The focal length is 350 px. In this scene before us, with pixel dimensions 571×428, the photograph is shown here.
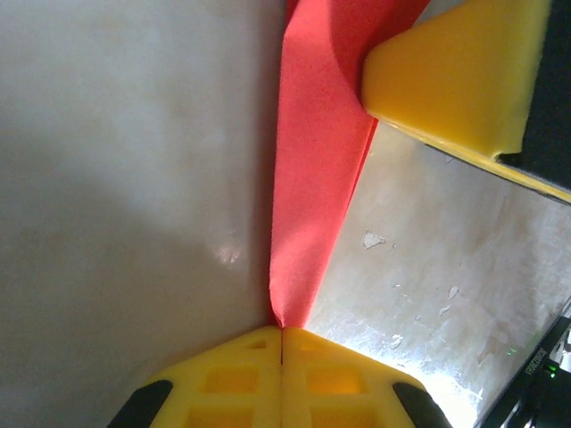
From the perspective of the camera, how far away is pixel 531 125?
2.56 inches

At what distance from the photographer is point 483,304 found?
0.663ft

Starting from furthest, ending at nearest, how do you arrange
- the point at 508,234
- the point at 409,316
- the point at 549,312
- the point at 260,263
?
the point at 549,312
the point at 508,234
the point at 409,316
the point at 260,263

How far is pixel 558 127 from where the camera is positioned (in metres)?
0.064

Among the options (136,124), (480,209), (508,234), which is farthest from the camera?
(508,234)

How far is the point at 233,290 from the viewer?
0.083m

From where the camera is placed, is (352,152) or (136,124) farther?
(352,152)

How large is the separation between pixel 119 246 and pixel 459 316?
17.8 centimetres

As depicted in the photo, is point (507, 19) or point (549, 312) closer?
point (507, 19)

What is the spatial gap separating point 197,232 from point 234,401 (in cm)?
3.3

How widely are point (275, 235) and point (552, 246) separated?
0.961 feet

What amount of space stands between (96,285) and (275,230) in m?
0.040

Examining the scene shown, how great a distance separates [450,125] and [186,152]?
55 mm

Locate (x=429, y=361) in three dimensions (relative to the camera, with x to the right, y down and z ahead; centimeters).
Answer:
(7.3, 7.1, 17.0)

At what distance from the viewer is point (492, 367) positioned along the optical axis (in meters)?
0.249

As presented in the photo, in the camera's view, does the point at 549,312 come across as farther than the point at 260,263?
Yes

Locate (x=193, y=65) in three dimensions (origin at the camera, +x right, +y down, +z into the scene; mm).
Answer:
(-16, -28, 65)

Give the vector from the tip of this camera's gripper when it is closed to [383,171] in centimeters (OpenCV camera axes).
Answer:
(3.2, -4.8, 1.6)

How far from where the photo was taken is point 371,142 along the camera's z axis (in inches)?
3.98

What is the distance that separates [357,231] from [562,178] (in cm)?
5.3

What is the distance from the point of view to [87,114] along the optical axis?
5.6 centimetres

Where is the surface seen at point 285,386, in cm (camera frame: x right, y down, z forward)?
(0.1, 3.0, 6.2)

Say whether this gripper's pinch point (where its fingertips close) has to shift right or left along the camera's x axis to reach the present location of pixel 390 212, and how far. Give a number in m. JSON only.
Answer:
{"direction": "right", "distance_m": 0.036}

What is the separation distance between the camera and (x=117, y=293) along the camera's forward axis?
0.066m

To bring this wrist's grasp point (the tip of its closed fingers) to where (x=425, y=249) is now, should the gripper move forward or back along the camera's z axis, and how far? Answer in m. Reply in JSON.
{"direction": "forward", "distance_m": 0.046}

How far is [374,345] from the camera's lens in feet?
0.434

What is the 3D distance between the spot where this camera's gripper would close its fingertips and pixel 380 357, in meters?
0.062
